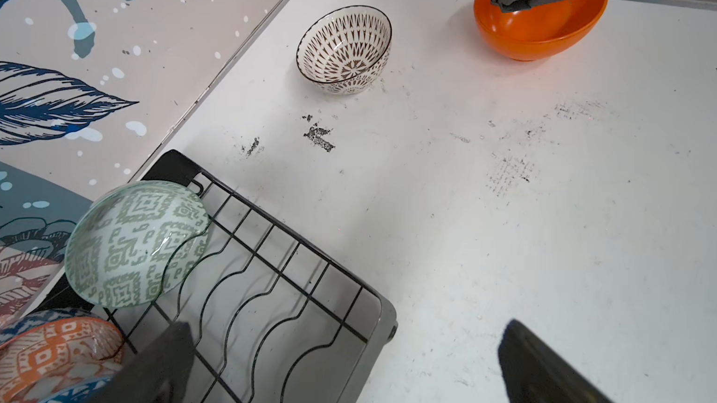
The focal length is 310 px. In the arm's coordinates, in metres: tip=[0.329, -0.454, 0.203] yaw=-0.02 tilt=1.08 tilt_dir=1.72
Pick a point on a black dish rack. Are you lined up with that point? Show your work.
Black dish rack: at (284, 318)
Going straight down, the gripper lands at: (414, 363)
Error right in the image ≈ -0.110 m
Error up in the image ≈ 0.034 m
Image right, in the arm's axes = (cos(yaw), sin(yaw)) = (cos(-0.02), sin(-0.02)) = (1.000, -0.020)
Image up, in the arm's axes = (-sin(yaw), cos(yaw)) = (0.020, 1.000)
Move = error right · image right + error up · image up = -0.110 · (1.000, -0.020) + 0.034 · (0.020, 1.000) = (-0.109, 0.036) m
Goal = tip + move = (0.329, -0.454) + (-0.109, 0.036) = (0.220, -0.418) m
Length of the move = √((-0.109)² + 0.036²) = 0.115 m
Lined up (within 0.02 m)? 0.115 ≥ 0.02, so no
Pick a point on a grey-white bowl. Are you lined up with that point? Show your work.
Grey-white bowl: at (136, 243)
Going straight down, the gripper lands at: (414, 363)
Error right in the image ≈ -0.273 m
Error up in the image ≈ 0.105 m
Image right, in the arm's axes = (cos(yaw), sin(yaw)) = (cos(-0.02), sin(-0.02)) = (1.000, -0.020)
Image up, in the arm's axes = (-sin(yaw), cos(yaw)) = (0.020, 1.000)
Move = error right · image right + error up · image up = -0.273 · (1.000, -0.020) + 0.105 · (0.020, 1.000) = (-0.271, 0.110) m
Goal = tip + move = (0.329, -0.454) + (-0.271, 0.110) = (0.058, -0.344) m
Length of the move = √((-0.271)² + 0.110²) = 0.292 m
Lined up (within 0.02 m)? 0.292 ≥ 0.02, so no
